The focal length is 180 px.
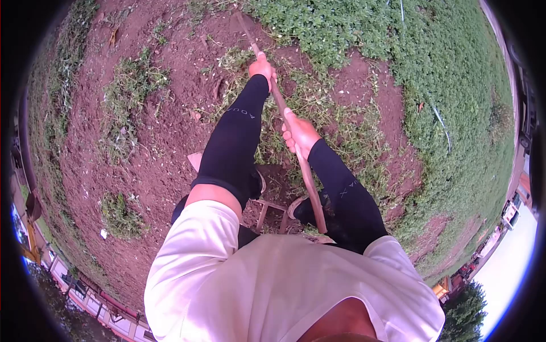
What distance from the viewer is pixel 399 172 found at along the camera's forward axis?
839 mm

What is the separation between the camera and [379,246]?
25.6 centimetres

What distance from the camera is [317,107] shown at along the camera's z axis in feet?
2.053

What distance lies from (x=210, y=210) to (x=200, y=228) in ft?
0.083

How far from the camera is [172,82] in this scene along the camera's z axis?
1.832 ft

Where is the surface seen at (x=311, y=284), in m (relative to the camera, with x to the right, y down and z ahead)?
(0.042, 0.141, 0.178)

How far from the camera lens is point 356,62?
58.3 centimetres

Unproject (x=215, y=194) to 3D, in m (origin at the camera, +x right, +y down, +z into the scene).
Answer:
(-0.076, 0.031, 0.203)

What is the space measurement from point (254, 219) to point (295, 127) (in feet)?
2.012

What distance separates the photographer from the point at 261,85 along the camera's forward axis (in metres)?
0.376

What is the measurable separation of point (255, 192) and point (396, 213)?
103.4 cm

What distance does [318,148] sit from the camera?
368 mm

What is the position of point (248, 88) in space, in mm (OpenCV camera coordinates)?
(-65, -180, 355)

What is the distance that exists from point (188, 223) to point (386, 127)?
0.885 meters

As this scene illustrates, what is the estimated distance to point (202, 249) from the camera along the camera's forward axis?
15.8 centimetres

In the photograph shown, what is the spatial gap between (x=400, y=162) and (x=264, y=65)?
887 mm

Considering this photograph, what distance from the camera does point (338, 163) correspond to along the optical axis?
1.141ft

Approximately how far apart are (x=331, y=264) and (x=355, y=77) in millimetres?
697
